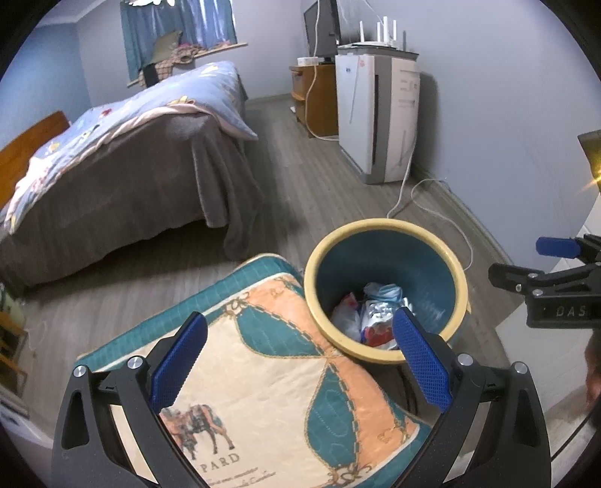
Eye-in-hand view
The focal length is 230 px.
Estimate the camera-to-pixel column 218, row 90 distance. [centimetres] The distance from the camera to pixel column 218, row 90 is 58.4 centimeters.
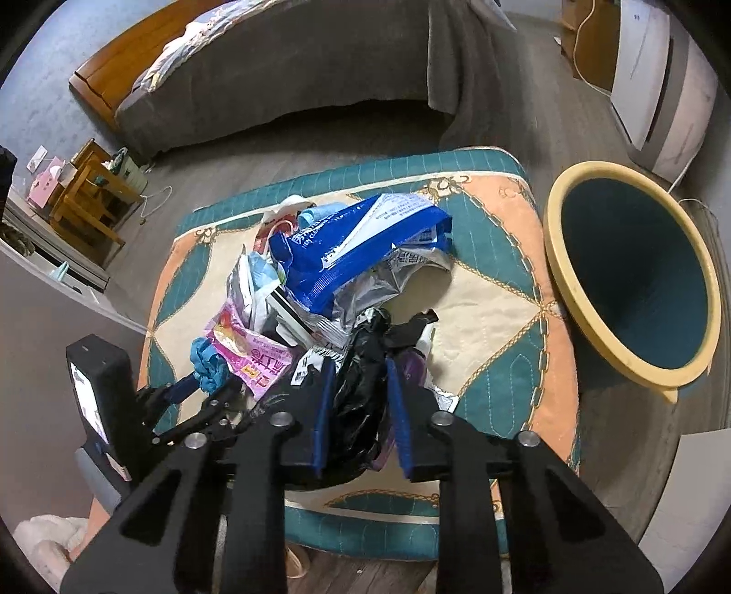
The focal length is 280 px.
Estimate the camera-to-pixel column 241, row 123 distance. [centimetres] The distance from the camera to pixel column 241, row 123 is 79.4 centimeters.
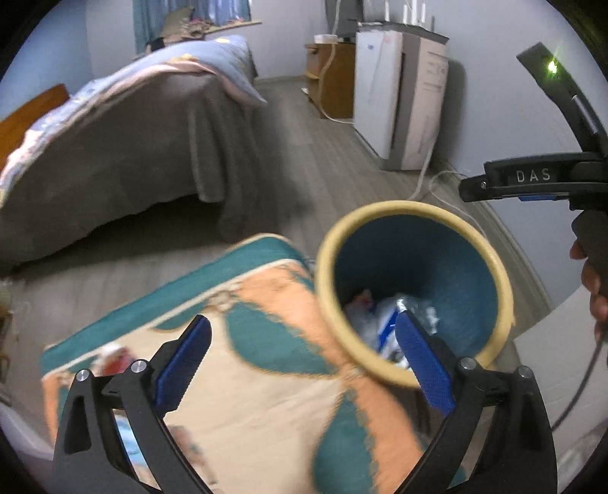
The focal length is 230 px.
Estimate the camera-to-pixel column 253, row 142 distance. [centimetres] The distance from the camera to pixel column 253, row 142 is 61.5 centimeters.
